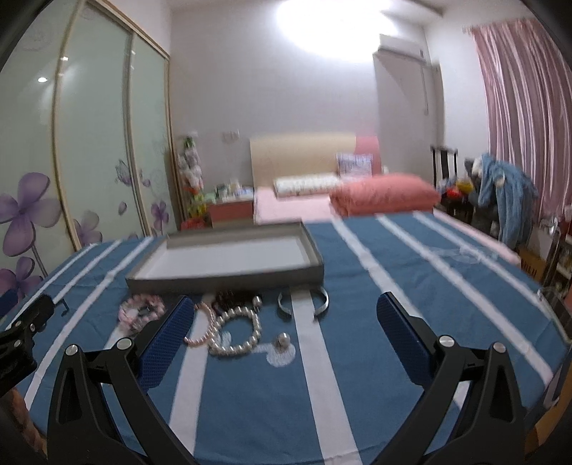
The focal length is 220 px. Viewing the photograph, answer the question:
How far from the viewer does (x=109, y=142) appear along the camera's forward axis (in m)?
1.04

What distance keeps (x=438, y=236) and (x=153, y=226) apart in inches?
77.27

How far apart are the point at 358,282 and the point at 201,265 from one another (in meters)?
0.27

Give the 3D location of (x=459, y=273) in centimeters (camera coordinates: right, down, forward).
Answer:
(29.8, 7.0, 28.7)

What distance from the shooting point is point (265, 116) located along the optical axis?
83.82 inches

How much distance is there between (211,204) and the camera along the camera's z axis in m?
2.07

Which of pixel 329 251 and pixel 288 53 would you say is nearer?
pixel 329 251

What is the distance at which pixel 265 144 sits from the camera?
2185 mm

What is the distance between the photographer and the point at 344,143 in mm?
2243

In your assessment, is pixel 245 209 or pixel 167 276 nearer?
pixel 167 276

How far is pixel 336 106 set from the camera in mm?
2154

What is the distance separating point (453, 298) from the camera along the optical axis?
238 mm

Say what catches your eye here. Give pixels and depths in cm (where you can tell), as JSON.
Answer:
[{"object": "pink pearl strand", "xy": [206, 327]}, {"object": "white pearl bracelet", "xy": [236, 331]}, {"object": "open silver cuff", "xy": [303, 299], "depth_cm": 28.3}, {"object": "small silver bead", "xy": [282, 340], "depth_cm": 21.3}]

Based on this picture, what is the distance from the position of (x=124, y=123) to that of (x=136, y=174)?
1.420ft

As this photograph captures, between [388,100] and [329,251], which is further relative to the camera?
[388,100]

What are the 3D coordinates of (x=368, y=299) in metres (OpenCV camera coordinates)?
(0.109, 0.090, 0.271)

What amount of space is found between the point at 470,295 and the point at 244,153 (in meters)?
2.34

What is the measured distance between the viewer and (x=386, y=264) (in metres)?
0.35
